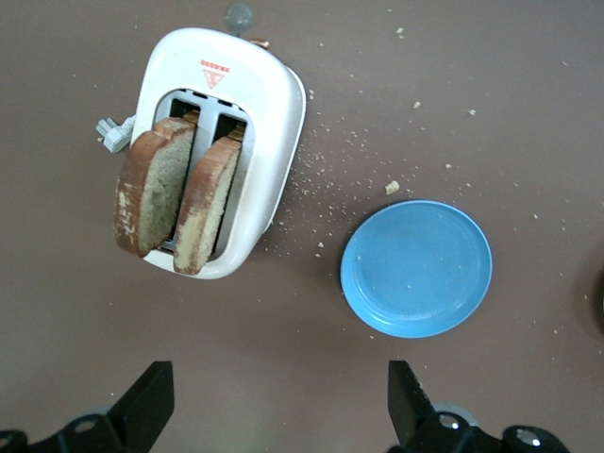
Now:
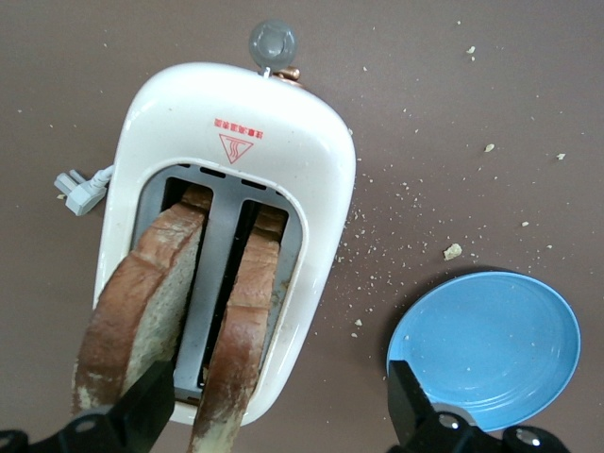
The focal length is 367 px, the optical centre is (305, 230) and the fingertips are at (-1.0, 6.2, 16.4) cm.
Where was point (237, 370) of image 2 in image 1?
[203, 185]
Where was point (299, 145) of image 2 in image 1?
[251, 77]
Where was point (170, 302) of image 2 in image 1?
[171, 168]
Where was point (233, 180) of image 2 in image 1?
[212, 100]
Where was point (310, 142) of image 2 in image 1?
[258, 75]
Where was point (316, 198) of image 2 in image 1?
[262, 111]
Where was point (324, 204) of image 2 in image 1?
[267, 115]
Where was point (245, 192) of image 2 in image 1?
[220, 108]
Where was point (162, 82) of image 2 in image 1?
[170, 38]
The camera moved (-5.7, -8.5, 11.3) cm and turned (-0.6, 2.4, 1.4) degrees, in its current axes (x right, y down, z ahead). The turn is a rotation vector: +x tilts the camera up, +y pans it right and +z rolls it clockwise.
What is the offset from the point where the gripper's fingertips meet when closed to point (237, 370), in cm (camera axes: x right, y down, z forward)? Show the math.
Match in image 1: (203, 185)
Lens distortion: small
Without the rotation = (203, 185) rotated by (0.6, -2.4, -1.4) degrees = (185, 183)
Parallax in y = 183 - 370 = -187 px
Pixels from centre = 183 - 230 = -47 px
Depth = (focal length * move down - pixels from centre * move ahead) / parallax = (367 * (-8.5) - (-47) * 11.3) / (-187) = (-3119.5 - (-531.1)) / (-187) = -2588.4 / (-187) = 13.8 cm
Right of the camera = (x - centre x) * depth / focal length = (237 - 305) * 13.8 / 367 = -2.6 cm
Down from the camera = (y - centre y) * depth / focal length = (370 - 230) * 13.8 / 367 = 5.3 cm
From the fingertips = (right, down, depth) - fingertips = (-2.6, 5.3, 13.8) - (-1.0, 6.2, 16.4) = (-1.6, -0.9, -2.6) cm
Would closing now pinch that exact spot? maybe
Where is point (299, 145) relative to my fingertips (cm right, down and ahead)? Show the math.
Match in image 1: (251, 77)
Lens distortion: small
Without the rotation = (251, 77) rotated by (0.6, -2.4, -1.4) degrees = (231, 73)
Parallax in y = 73 - 145 = -72 px
Pixels from centre = 73 - 230 = -157 px
Depth = (focal length * move down - pixels from centre * move ahead) / parallax = (367 * (-8.5) - (-157) * 11.3) / (-72) = (-3119.5 - (-1774.1)) / (-72) = -1345.4 / (-72) = 18.7 cm
Right of the camera = (x - centre x) * depth / focal length = (299 - 305) * 18.7 / 367 = -0.3 cm
Down from the camera = (y - centre y) * depth / focal length = (145 - 230) * 18.7 / 367 = -4.3 cm
From the fingertips = (right, down, depth) - fingertips = (-0.3, -4.3, 18.7) - (-1.0, 6.2, 16.4) = (0.7, -10.5, 2.3) cm
Would closing now pinch that exact spot? no
